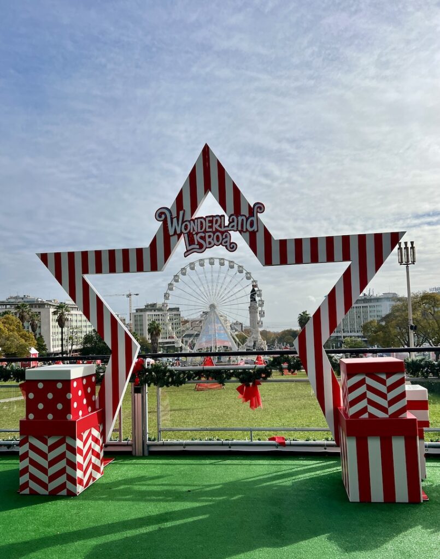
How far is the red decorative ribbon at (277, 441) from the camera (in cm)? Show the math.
Opposite edges: (268, 438), (286, 444)
Physical size: about 23.0 cm
Size in pixels = sqrt((286 - 268)^2 + (444 - 438)^2) = 19 px
Focal length: about 430 px
Distance from the camera = focal length * physical size / size in pixels = 430 * 23.0 / 19 = 520.5 cm
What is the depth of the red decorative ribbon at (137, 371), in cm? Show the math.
Opposite edges: (141, 358), (134, 385)
Physical size: about 36.3 cm
Size in pixels = sqrt((141 - 134)^2 + (385 - 358)^2) = 28 px
Distance from the camera = focal length * physical size / size in pixels = 430 * 36.3 / 28 = 557.5 cm
